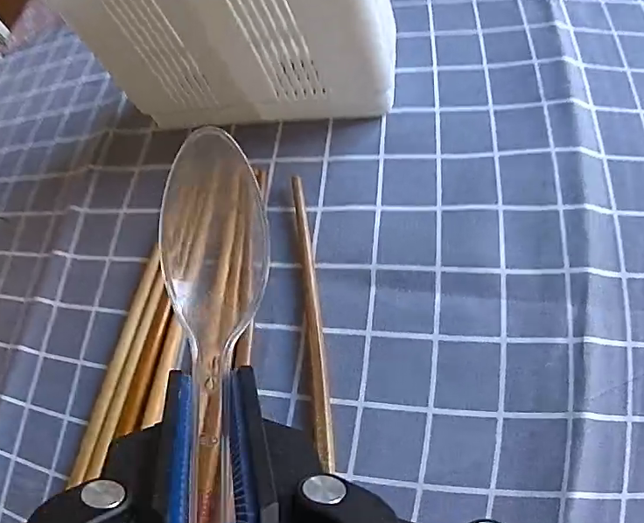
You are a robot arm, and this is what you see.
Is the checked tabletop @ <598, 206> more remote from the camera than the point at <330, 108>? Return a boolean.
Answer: False
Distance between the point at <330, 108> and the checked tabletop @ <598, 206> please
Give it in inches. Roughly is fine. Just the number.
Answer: 5
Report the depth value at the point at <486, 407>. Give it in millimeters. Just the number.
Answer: 181
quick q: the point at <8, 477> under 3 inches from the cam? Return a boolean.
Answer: False
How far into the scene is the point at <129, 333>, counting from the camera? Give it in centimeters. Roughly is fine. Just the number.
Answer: 22
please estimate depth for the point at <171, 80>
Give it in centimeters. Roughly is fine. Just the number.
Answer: 23
